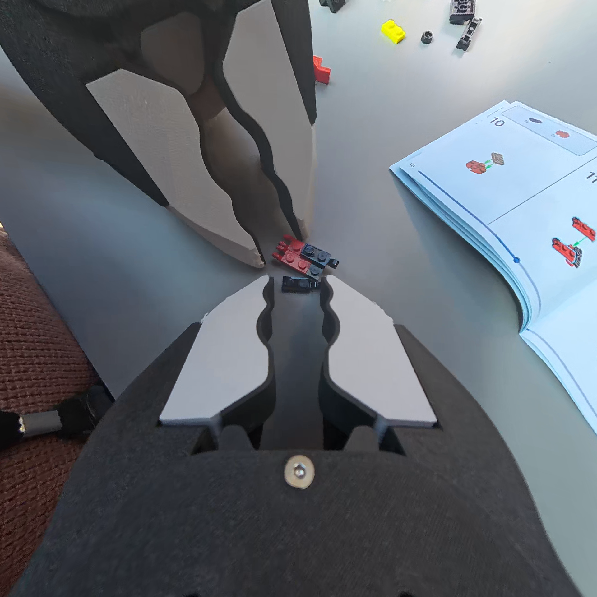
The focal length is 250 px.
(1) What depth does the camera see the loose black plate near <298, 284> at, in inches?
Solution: 5.6 inches.
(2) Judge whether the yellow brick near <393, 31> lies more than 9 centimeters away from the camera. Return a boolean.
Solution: true
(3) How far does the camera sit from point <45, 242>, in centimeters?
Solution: Point <45, 242> sits about 14.6 centimeters away.
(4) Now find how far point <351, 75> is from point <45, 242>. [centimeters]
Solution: That's roughly 22.4 centimeters.
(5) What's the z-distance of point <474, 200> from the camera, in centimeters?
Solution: 14.1 centimeters, roughly.
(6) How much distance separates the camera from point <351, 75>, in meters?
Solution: 0.176 meters from the camera.
